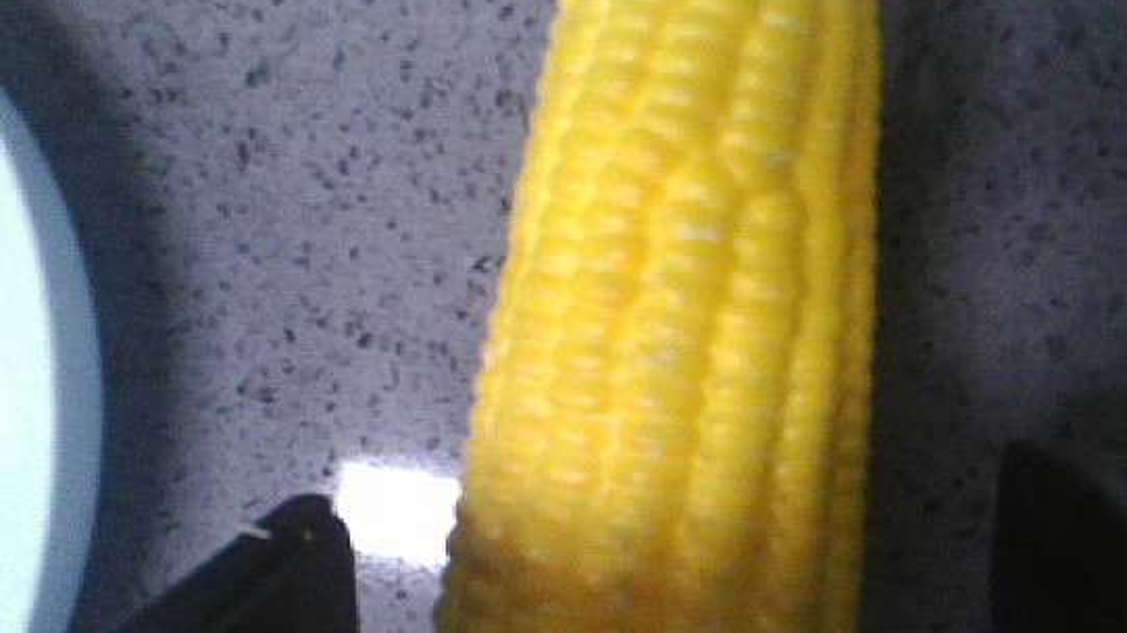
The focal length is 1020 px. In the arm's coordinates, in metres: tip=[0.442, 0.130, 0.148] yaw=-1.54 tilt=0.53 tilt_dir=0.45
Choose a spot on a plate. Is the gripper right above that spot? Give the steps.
Plate: at (48, 327)
Spot straight below the gripper: (686, 563)
Offset right in the image ≈ -0.097 m
Offset up in the image ≈ 0.031 m
Image right, in the arm's axes = (cos(yaw), sin(yaw)) = (cos(-1.54), sin(-1.54)) = (0.031, -1.000)
Image up, in the arm's axes = (-sin(yaw), cos(yaw)) = (1.000, 0.031)
Move = offset right * image right + offset up * image up = -0.097 * (0.031, -1.000) + 0.031 * (1.000, 0.031) = (0.028, 0.098) m
New position = tip + move = (0.442, 0.130) + (0.028, 0.098) = (0.470, 0.228) m
Length of the move = sqrt(0.028^2 + 0.098^2) = 0.102 m
Lined up (within 0.02 m)? 0.102 >= 0.02, so no
